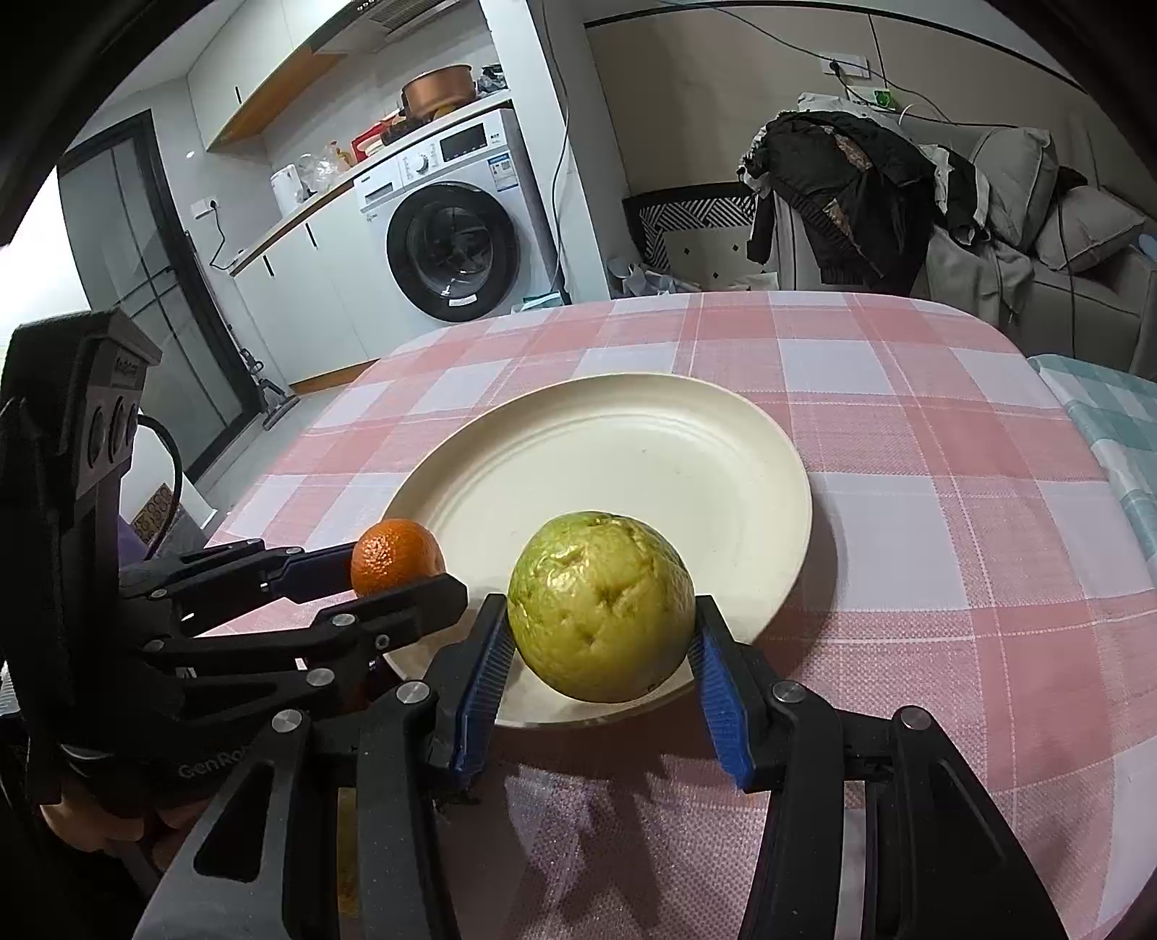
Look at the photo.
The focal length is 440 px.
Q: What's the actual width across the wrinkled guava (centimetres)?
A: 4.5
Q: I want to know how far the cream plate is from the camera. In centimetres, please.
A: 22.1
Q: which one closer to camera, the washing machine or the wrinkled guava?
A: wrinkled guava
